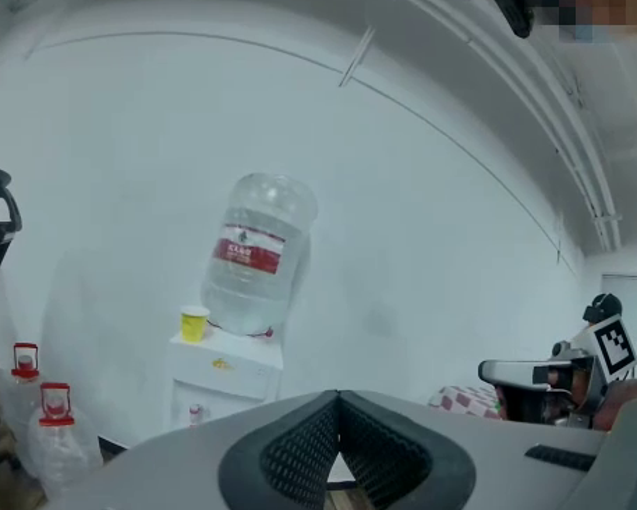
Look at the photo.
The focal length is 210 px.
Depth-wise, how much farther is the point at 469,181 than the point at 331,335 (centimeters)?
Looks like 28.3 centimeters.
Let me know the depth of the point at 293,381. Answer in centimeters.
Its depth is about 74.5 centimeters.
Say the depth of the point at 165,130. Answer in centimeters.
Its depth is about 72.7 centimeters.
